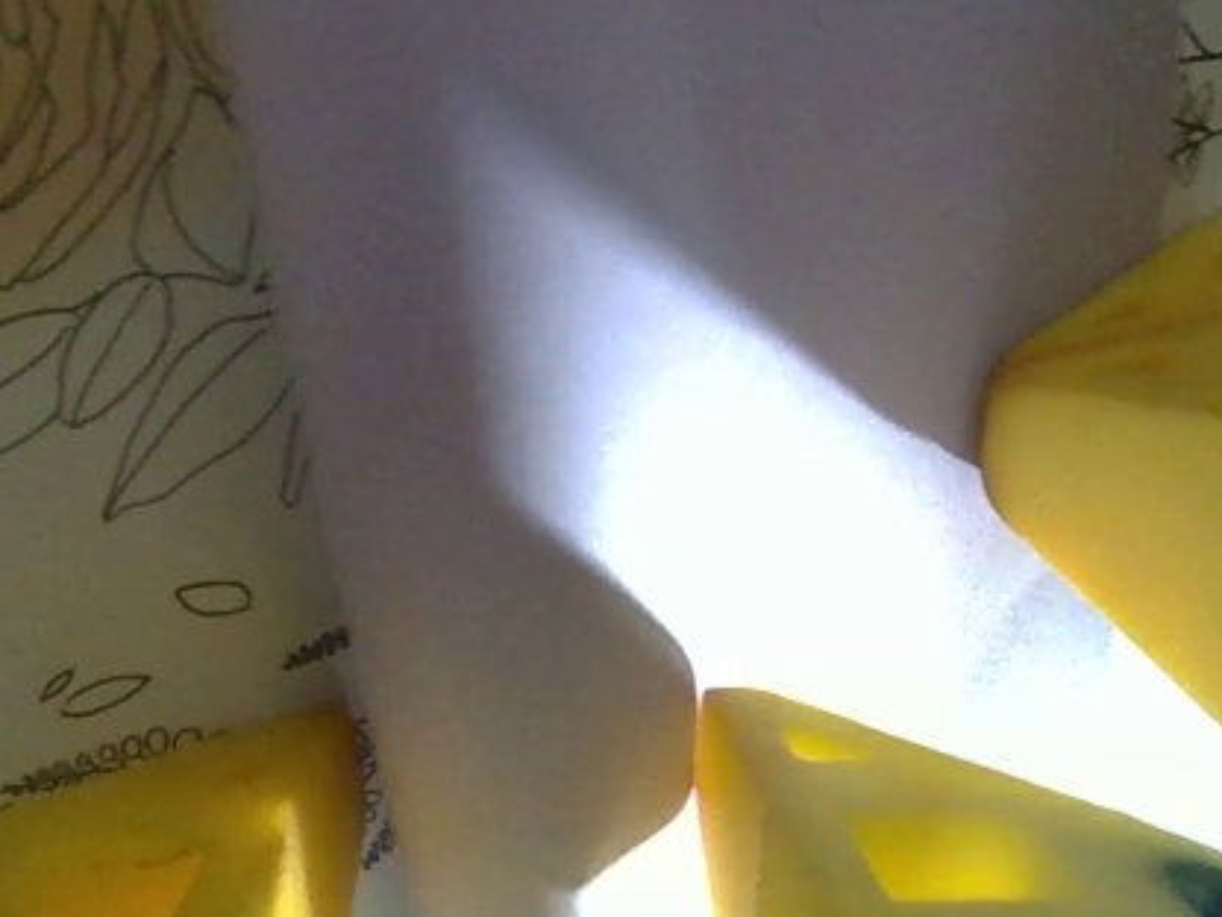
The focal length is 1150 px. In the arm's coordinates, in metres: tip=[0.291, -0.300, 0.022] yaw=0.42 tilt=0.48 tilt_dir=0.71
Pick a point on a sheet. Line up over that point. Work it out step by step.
Sheet: pixel (729, 66)
Spot straight below the gripper: (503, 722)
Offset right in the image ≈ 0.019 m
Offset up in the image ≈ 0.053 m
Image right, in the arm's axes = (cos(yaw), sin(yaw)) = (cos(0.42), sin(0.42)) = (0.913, 0.408)
Image up, in the arm's axes = (-sin(yaw), cos(yaw)) = (-0.408, 0.913)
Move = offset right × image right + offset up × image up = 0.019 × (0.913, 0.408) + 0.053 × (-0.408, 0.913) = (-0.004, 0.056) m
Goal = tip + move = (0.291, -0.300) + (-0.004, 0.056) = (0.287, -0.244) m
Length of the move = √((-0.004)² + 0.056²) = 0.056 m
Lined up before moving (within 0.02 m)? 0.056 ≥ 0.02, so no
